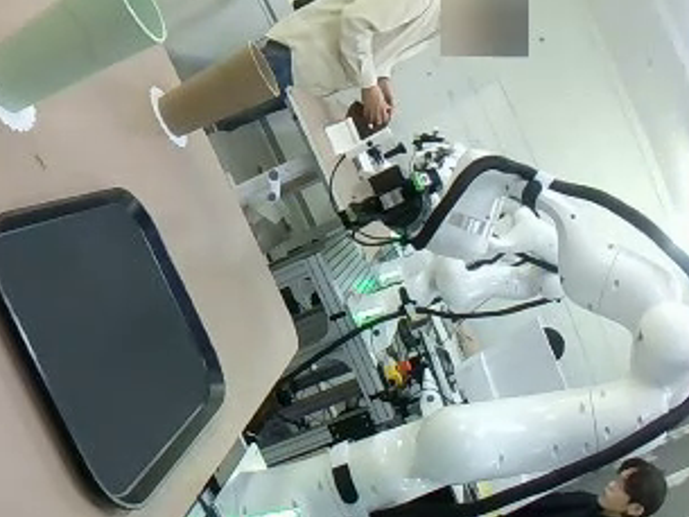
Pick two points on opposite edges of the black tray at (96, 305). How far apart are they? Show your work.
Actual size ≈ 26.1 cm
Edge pixels: (46, 203), (171, 464)
Apparent size = √((171 - 46)² + (464 - 203)²) = 289 px
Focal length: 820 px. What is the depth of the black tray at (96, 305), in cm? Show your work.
Depth = focal length · actual size / apparent size = 820 · 26.1 / 289 = 74.1 cm
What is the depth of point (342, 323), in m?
2.724
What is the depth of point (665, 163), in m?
4.668
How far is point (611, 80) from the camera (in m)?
4.768
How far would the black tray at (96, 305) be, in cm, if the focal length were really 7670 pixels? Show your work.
Depth = focal length · actual size / apparent size = 7670 · 26.1 / 289 = 692.7 cm
